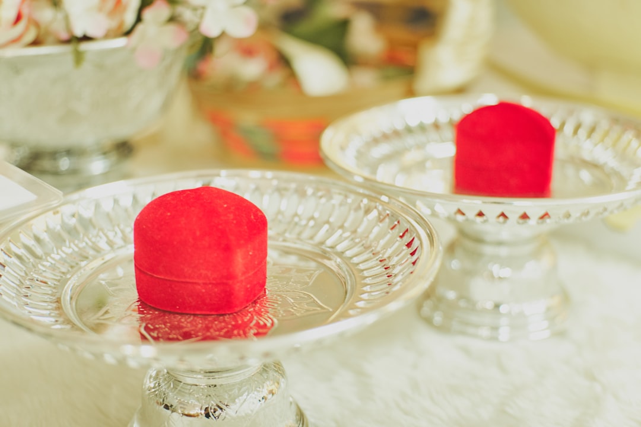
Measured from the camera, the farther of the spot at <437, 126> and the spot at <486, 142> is the spot at <437, 126>.
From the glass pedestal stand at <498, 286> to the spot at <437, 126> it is 122 mm.
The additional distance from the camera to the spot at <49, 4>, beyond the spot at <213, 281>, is 123 mm.
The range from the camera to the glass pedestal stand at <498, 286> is 554 mm.
